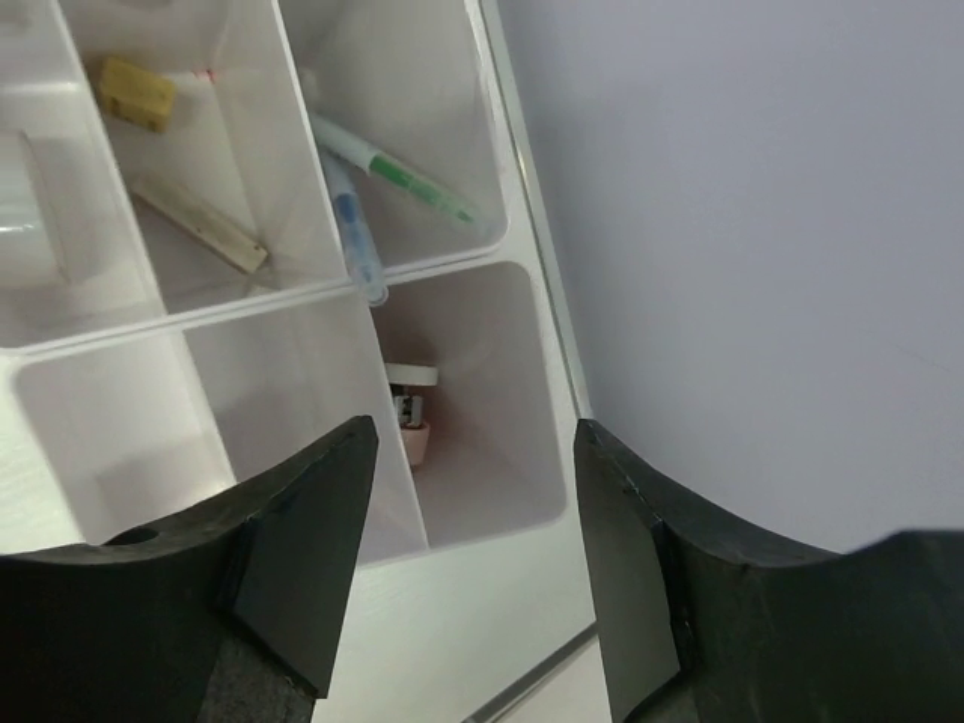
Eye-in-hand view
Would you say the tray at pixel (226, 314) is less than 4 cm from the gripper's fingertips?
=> No
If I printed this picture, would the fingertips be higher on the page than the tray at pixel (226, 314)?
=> No
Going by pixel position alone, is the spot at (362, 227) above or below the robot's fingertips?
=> Above
